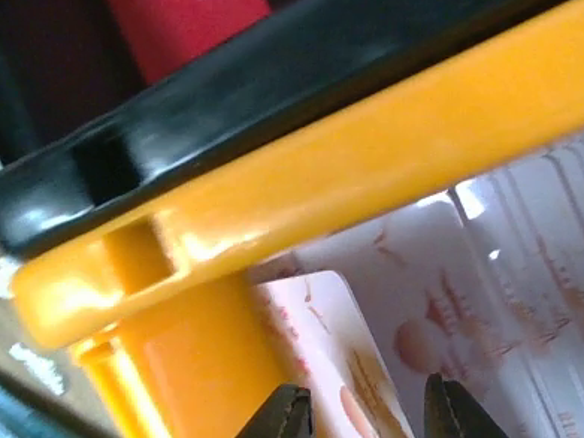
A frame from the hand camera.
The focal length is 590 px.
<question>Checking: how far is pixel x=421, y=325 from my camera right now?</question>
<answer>roughly 4.1 in</answer>
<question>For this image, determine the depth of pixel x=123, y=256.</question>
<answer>roughly 2.5 in</answer>
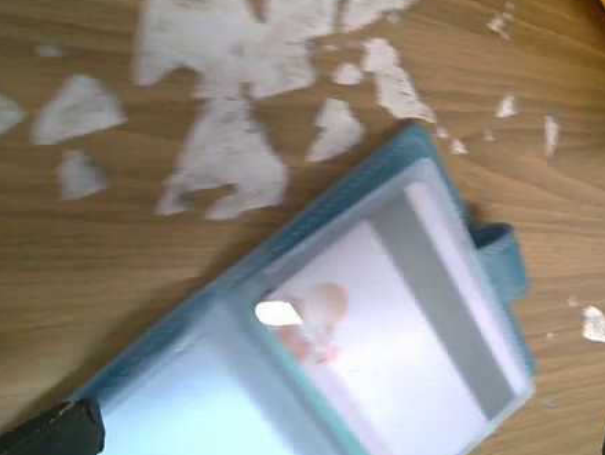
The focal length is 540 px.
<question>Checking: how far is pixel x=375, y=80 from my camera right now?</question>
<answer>roughly 5.9 in</answer>
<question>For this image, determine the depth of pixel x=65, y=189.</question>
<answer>roughly 4.7 in</answer>
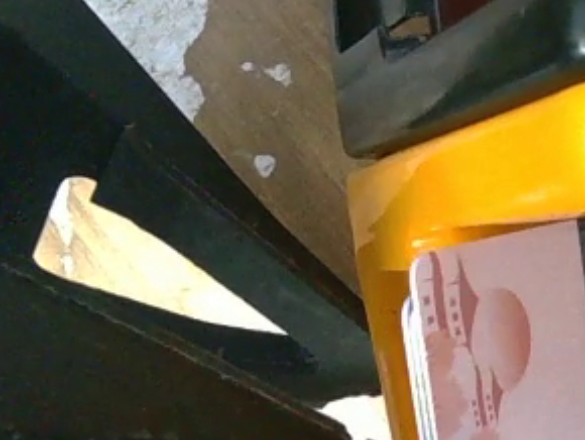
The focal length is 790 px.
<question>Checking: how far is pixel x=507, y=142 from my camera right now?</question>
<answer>roughly 2.7 in</answer>
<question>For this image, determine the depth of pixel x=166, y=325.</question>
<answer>roughly 5.4 in</answer>
